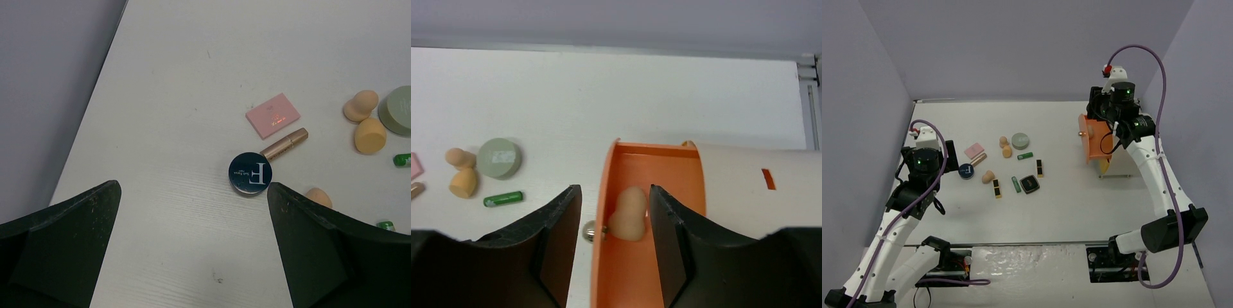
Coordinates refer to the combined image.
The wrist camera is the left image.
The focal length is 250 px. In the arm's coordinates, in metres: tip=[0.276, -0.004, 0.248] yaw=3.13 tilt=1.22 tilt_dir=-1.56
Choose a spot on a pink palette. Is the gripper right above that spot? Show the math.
Pink palette: pixel (274, 115)
Spot straight below the gripper: (207, 222)
Gap right in the image ~ 0.108 m
Gap up in the image ~ 0.167 m
Image right, in the arm's axes = (cos(yaw), sin(yaw)) = (cos(3.13), sin(3.13)) = (-1.000, 0.012)
Image up, in the arm's axes = (-sin(yaw), cos(yaw)) = (-0.012, -1.000)
Move = gap right * image right + gap up * image up = 0.108 * (-1.000, 0.012) + 0.167 * (-0.012, -1.000) = (-0.110, -0.166) m
Target = tip + move = (0.276, -0.004) + (-0.110, -0.166) = (0.166, -0.170) m
Distance to move = sqrt((-0.110)**2 + (-0.166)**2) = 0.199 m
Lined up (within 0.02 m)? 0.199 >= 0.02, so no
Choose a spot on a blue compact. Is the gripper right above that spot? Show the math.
Blue compact: pixel (250, 173)
Spot straight below the gripper: (207, 222)
Gap right in the image ~ 0.063 m
Gap up in the image ~ 0.067 m
Image right, in the arm's axes = (cos(yaw), sin(yaw)) = (cos(3.13), sin(3.13)) = (-1.000, 0.012)
Image up, in the arm's axes = (-sin(yaw), cos(yaw)) = (-0.012, -1.000)
Move = gap right * image right + gap up * image up = 0.063 * (-1.000, 0.012) + 0.067 * (-0.012, -1.000) = (-0.064, -0.066) m
Target = tip + move = (0.276, -0.004) + (-0.064, -0.066) = (0.212, -0.070) m
Distance to move = sqrt((-0.064)**2 + (-0.066)**2) = 0.092 m
Lined up (within 0.02 m)? 0.092 >= 0.02, so no
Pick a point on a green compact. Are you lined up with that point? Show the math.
Green compact: pixel (400, 109)
Spot straight below the gripper: (207, 222)
Gap right in the image ~ 0.292 m
Gap up in the image ~ 0.161 m
Image right, in the arm's axes = (cos(yaw), sin(yaw)) = (cos(3.13), sin(3.13)) = (-1.000, 0.012)
Image up, in the arm's axes = (-sin(yaw), cos(yaw)) = (-0.012, -1.000)
Move = gap right * image right + gap up * image up = 0.292 * (-1.000, 0.012) + 0.161 * (-0.012, -1.000) = (-0.294, -0.157) m
Target = tip + move = (0.276, -0.004) + (-0.294, -0.157) = (-0.018, -0.161) m
Distance to move = sqrt((-0.294)**2 + (-0.157)**2) = 0.333 m
Lined up (within 0.02 m)? 0.333 >= 0.02, so no
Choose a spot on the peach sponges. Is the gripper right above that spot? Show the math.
Peach sponges: pixel (360, 106)
Spot straight below the gripper: (207, 222)
Gap right in the image ~ 0.230 m
Gap up in the image ~ 0.165 m
Image right, in the arm's axes = (cos(yaw), sin(yaw)) = (cos(3.13), sin(3.13)) = (-1.000, 0.012)
Image up, in the arm's axes = (-sin(yaw), cos(yaw)) = (-0.012, -1.000)
Move = gap right * image right + gap up * image up = 0.230 * (-1.000, 0.012) + 0.165 * (-0.012, -1.000) = (-0.232, -0.162) m
Target = tip + move = (0.276, -0.004) + (-0.232, -0.162) = (0.044, -0.166) m
Distance to move = sqrt((-0.232)**2 + (-0.162)**2) = 0.283 m
Lined up (within 0.02 m)? 0.283 >= 0.02, so no
